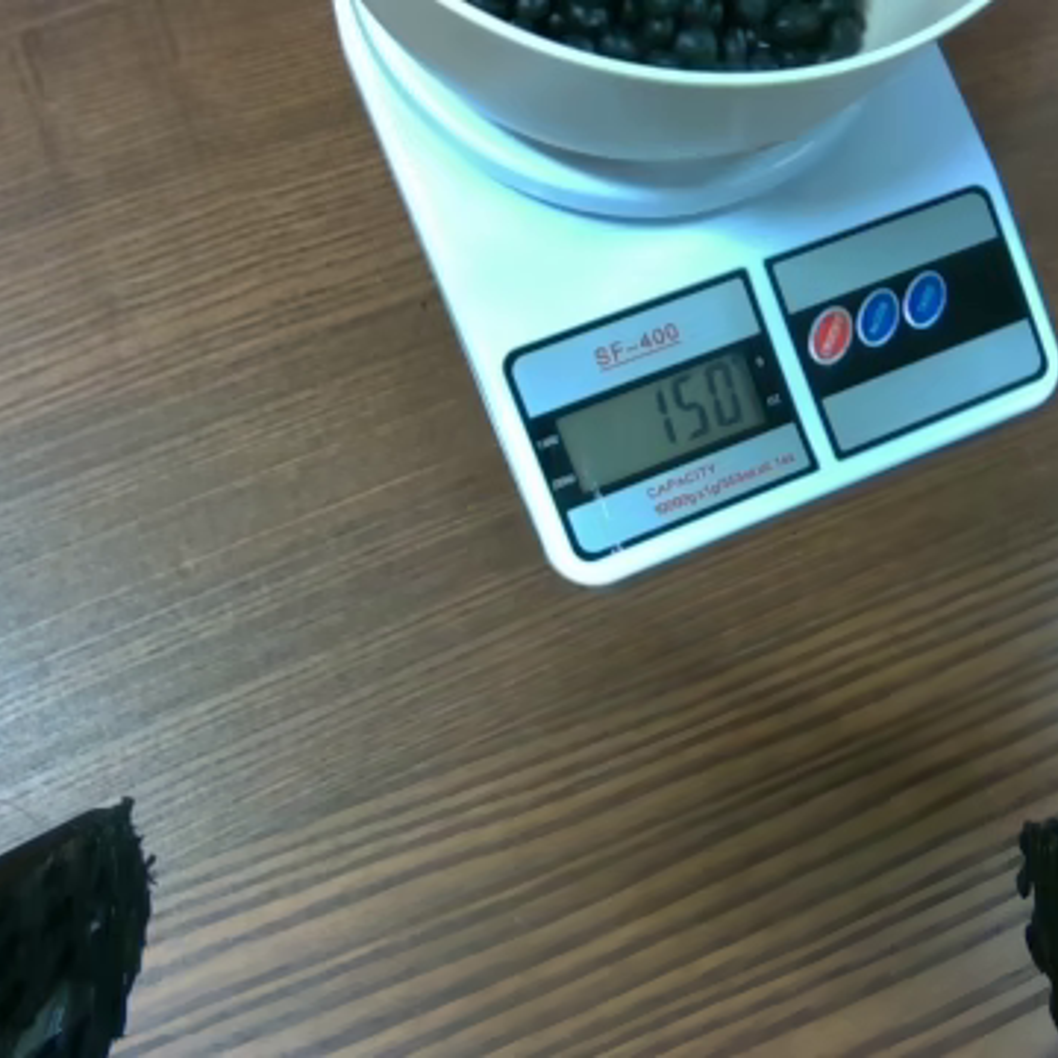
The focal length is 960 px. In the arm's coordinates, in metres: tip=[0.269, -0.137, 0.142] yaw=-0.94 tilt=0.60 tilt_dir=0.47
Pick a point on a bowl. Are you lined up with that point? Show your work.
Bowl: at (639, 119)
Where the gripper would land, going straight down: (540, 739)
Offset right in the image ≈ 0.012 m
Offset up in the image ≈ 0.121 m
Image right, in the arm's axes = (cos(yaw), sin(yaw)) = (cos(-0.94), sin(-0.94)) = (0.590, -0.808)
Image up, in the arm's axes = (-sin(yaw), cos(yaw)) = (0.808, 0.590)
Move = offset right × image right + offset up × image up = 0.012 × (0.590, -0.808) + 0.121 × (0.808, 0.590) = (0.105, 0.062) m
New position = tip + move = (0.269, -0.137) + (0.105, 0.062) = (0.374, -0.075) m
Length of the move = √(0.105² + 0.062²) = 0.122 m
Lined up (within 0.02 m)? 0.122 ≥ 0.02, so no
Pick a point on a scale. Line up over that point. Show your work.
Scale: at (477, 251)
Where the gripper would land, going straight down: (540, 739)
Offset right in the image ≈ -0.019 m
Offset up in the image ≈ 0.119 m
Image right, in the arm's axes = (cos(yaw), sin(yaw)) = (cos(-0.94), sin(-0.94)) = (0.590, -0.808)
Image up, in the arm's axes = (-sin(yaw), cos(yaw)) = (0.808, 0.590)
Move = offset right × image right + offset up × image up = -0.019 × (0.590, -0.808) + 0.119 × (0.808, 0.590) = (0.085, 0.086) m
New position = tip + move = (0.269, -0.137) + (0.085, 0.086) = (0.354, -0.051) m
Length of the move = √(0.085² + 0.086²) = 0.121 m
Lined up before moving (within 0.02 m)? 0.121 ≥ 0.02, so no
